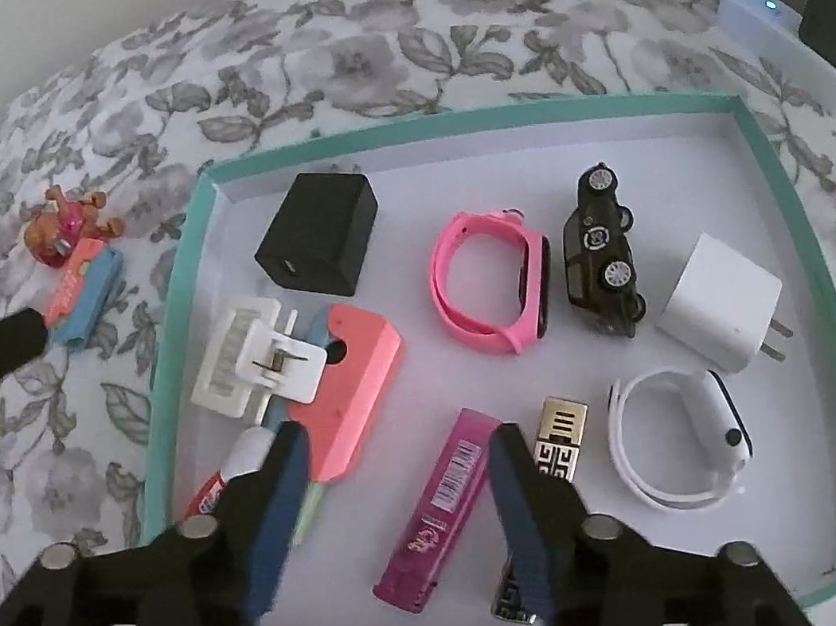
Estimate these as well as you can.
> Filling the blank in 'the white plug seen at (724, 293) is to the ___ of the black charger seen at (319, 235)', which word makes it false, right or left?
left
> Poking the toy car seen at (599, 249) so it moves away from the image's vertical centre line: left or right side?
left
> If pixel rows were numbered from the bottom of the photo upward, which of the black charger seen at (319, 235) or the magenta tube seen at (440, 507) would sit on a lower-numbered row?
the magenta tube
> A person stands across from the camera looking straight at it. To that person, is the white watch seen at (679, 436) on the left or right side of the pink wristband seen at (492, 281)?
left
> If a sheet were pulled sideways across the picture so it covered the magenta tube seen at (440, 507) before the white plug seen at (724, 293), which side would it come from, left or right?
left
> Is it wrong to say the pink wristband seen at (492, 281) isn't to the right of the black charger seen at (319, 235)?
yes
